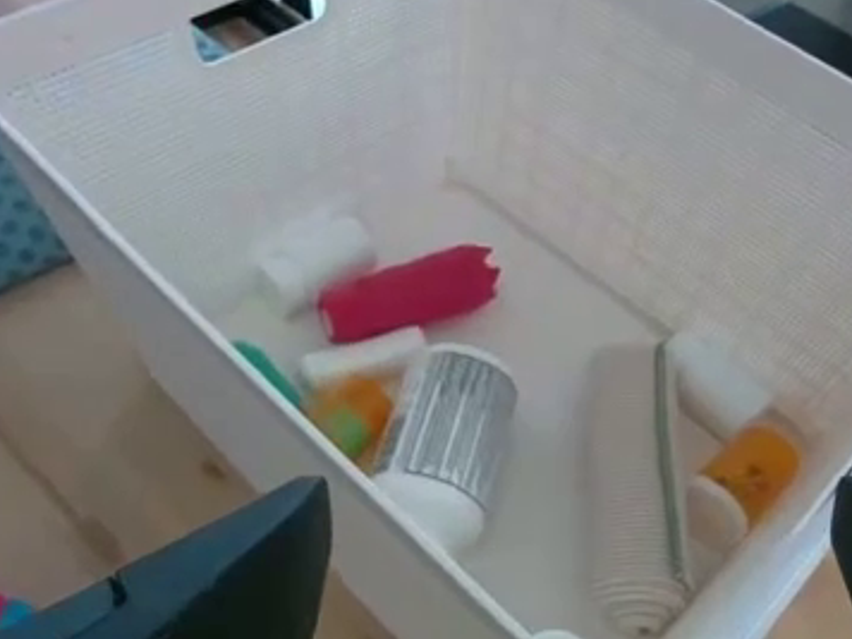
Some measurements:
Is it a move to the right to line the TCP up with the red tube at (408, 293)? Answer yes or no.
No.

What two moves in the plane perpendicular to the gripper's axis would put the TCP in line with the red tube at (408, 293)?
The gripper should go 8.7 cm left and 6.0 cm down.

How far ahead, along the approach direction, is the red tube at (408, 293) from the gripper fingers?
38.3 cm from the fingertips.

